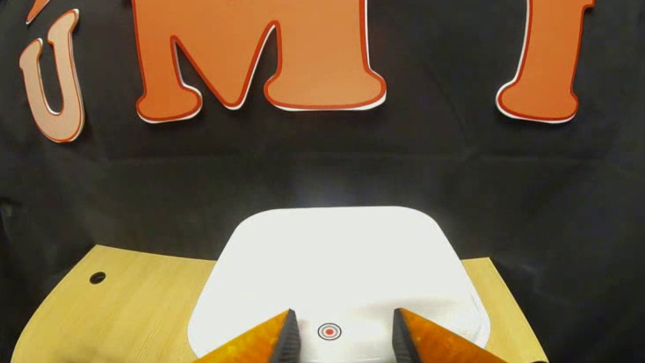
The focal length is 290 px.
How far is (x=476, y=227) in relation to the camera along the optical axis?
17.63 inches

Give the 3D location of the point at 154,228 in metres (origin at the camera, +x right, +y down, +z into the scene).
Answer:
(-0.362, 0.109, 0.515)

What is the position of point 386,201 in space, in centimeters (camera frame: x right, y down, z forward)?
(9.8, 3.5, 42.0)

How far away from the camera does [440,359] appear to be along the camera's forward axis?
0.257 feet

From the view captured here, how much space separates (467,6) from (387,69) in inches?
5.53

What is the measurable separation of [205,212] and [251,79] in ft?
0.91

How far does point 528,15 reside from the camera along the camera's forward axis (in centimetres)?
21.8

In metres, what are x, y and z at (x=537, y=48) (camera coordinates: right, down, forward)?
(0.274, -0.203, 0.244)

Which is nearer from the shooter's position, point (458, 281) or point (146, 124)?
point (458, 281)

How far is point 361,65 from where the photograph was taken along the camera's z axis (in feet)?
0.97

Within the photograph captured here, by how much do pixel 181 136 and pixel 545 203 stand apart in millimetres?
627

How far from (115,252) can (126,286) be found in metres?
0.17

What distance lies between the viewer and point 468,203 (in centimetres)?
41.4

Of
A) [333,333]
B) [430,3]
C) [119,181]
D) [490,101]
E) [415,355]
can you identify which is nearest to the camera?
[415,355]

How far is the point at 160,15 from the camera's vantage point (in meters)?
0.25

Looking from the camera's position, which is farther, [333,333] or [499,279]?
[499,279]

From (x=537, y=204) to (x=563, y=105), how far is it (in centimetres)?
21.7

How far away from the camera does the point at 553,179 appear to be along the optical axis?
363mm

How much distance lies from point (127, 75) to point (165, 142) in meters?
0.14

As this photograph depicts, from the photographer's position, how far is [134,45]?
275 mm

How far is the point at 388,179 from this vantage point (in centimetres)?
39.3

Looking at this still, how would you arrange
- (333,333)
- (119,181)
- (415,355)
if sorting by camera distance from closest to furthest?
(415,355), (333,333), (119,181)

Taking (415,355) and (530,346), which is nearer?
(415,355)
